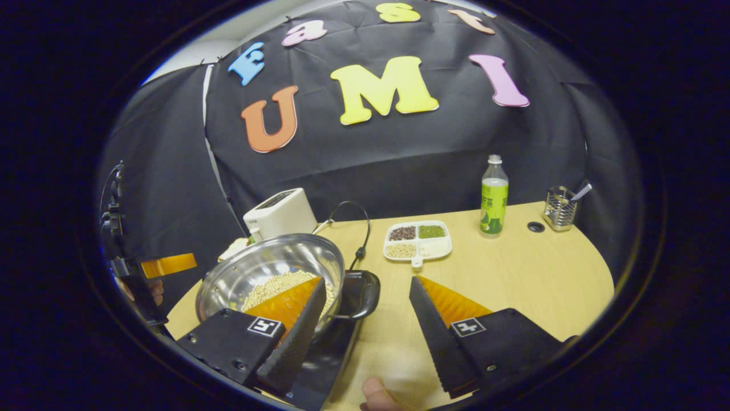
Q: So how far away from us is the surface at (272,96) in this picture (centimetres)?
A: 55.2 centimetres
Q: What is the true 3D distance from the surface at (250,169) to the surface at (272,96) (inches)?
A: 15.1 inches
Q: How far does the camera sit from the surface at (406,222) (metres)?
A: 0.511 metres
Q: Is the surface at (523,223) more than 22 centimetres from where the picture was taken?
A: Yes
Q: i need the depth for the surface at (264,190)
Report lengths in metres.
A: 0.734 metres
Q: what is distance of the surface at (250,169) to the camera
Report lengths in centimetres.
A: 69.1 centimetres
